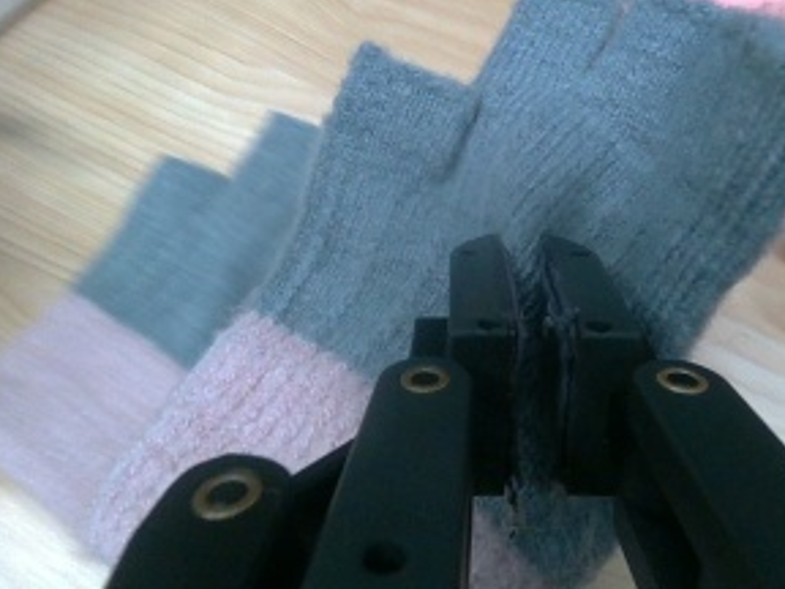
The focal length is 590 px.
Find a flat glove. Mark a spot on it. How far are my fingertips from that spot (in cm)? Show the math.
Where the fingertips would meet: pixel (506, 295), depth ≈ 11.2 cm
Flat glove: pixel (88, 331), depth ≈ 20.9 cm
Forward = object depth - fingertip depth = 20.9 - 11.2 = 9.7 cm
Right of the fingertips ≈ -14.1 cm
Down from the fingertips ≈ 1.8 cm
Straight-line distance = sqrt(forward^2 + right^2 + down^2) = sqrt(9.7^2 + (-14.1)^2 + 1.8^2) = 17.2 cm
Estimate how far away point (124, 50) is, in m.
0.274
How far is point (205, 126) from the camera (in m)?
0.252
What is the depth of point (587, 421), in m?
0.077
